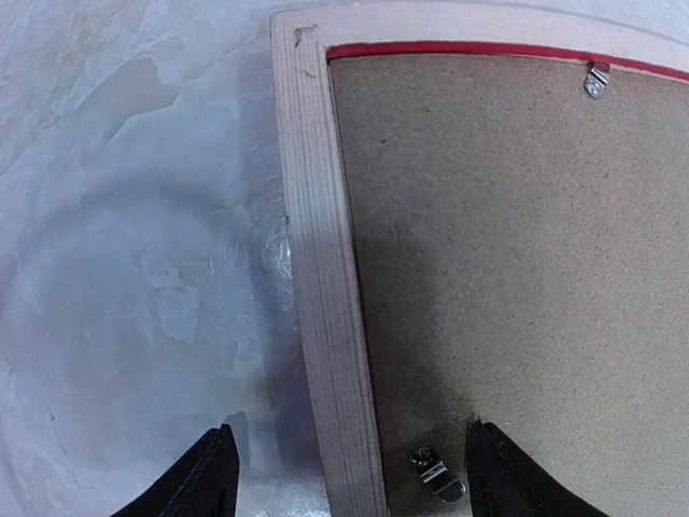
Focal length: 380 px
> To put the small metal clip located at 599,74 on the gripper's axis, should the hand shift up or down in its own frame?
It's up in the gripper's frame.
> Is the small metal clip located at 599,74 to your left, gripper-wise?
No.
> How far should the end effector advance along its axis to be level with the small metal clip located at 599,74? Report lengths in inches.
Roughly 2.4 inches ahead of the tips.
